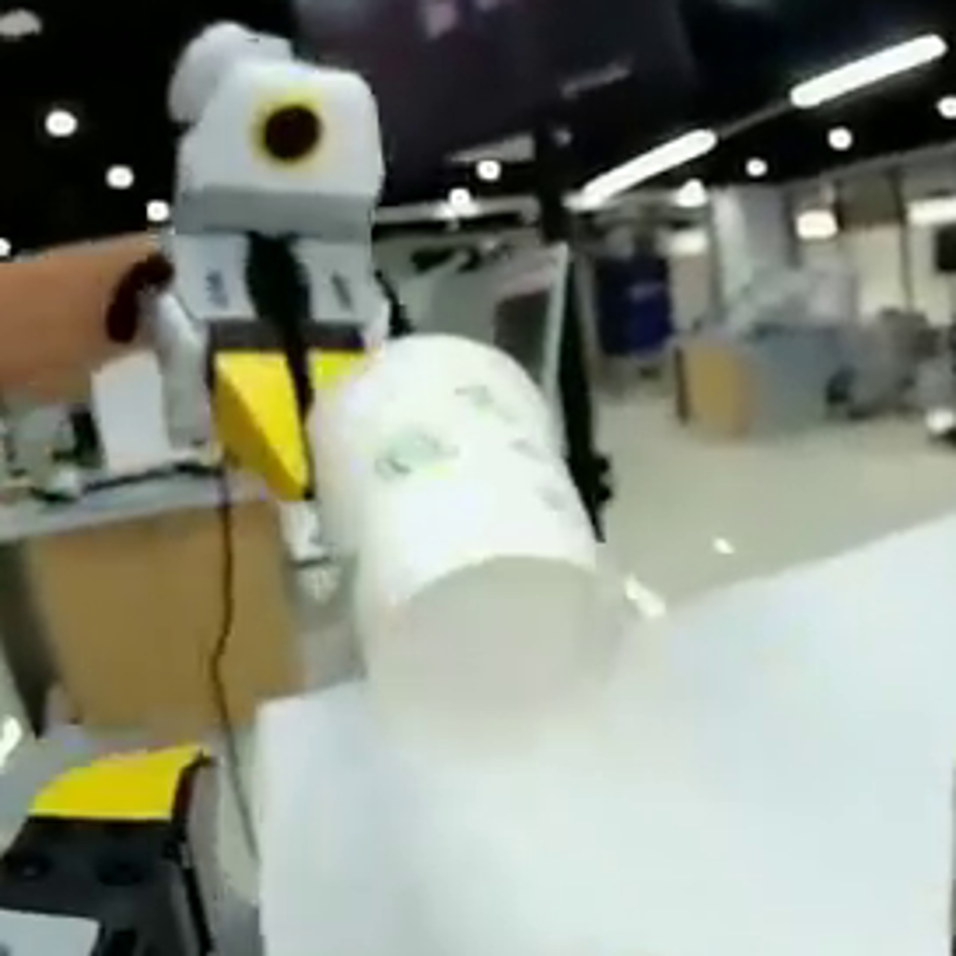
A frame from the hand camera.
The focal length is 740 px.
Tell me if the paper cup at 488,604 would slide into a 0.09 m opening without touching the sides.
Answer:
yes
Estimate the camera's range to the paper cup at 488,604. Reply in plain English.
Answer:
In this image, the depth of the paper cup at 488,604 is roughly 0.131 m.
